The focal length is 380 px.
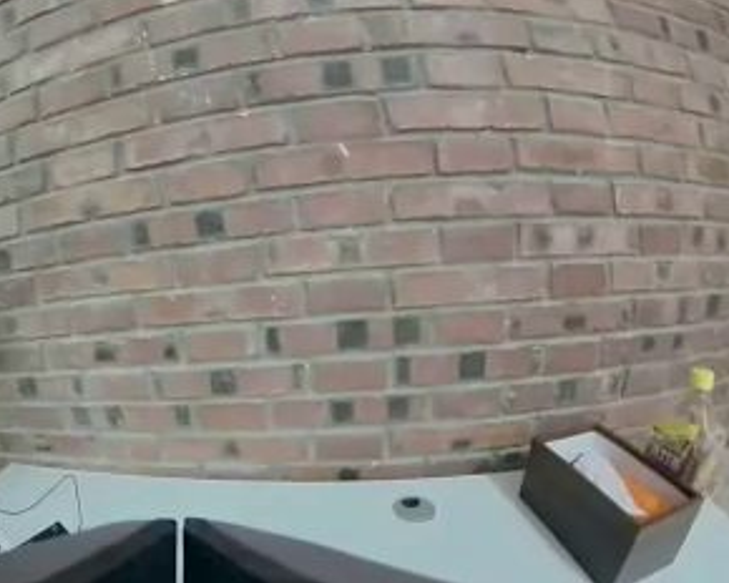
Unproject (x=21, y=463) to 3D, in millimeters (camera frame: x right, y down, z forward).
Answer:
(-611, 329, 459)

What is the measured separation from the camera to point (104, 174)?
43.9 centimetres

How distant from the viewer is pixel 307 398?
0.55m

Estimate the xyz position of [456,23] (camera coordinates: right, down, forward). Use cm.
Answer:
(15.4, -36.6, 51.8)

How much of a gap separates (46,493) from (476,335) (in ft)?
2.38

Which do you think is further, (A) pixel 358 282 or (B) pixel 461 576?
(A) pixel 358 282

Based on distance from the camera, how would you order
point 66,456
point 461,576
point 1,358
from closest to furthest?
point 461,576
point 1,358
point 66,456

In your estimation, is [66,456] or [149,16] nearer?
[149,16]

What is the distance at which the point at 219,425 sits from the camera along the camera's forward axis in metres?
0.53

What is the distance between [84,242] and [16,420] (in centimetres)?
37.4

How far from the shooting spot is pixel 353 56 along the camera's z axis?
1.621 ft

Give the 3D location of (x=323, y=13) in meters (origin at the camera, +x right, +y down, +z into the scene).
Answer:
(-0.025, -0.375, 0.477)

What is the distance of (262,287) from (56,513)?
472 mm

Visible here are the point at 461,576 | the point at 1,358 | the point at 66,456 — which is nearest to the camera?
the point at 461,576

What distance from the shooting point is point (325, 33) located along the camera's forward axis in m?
0.48

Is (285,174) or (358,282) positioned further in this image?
(358,282)

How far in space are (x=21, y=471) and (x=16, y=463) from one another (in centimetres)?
3.9

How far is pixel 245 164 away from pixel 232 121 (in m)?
0.06

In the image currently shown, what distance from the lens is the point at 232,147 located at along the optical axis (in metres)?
0.48

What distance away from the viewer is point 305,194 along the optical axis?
50.6 centimetres

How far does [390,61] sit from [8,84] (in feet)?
1.87

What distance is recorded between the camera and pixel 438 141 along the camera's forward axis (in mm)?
535

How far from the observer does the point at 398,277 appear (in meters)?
0.55
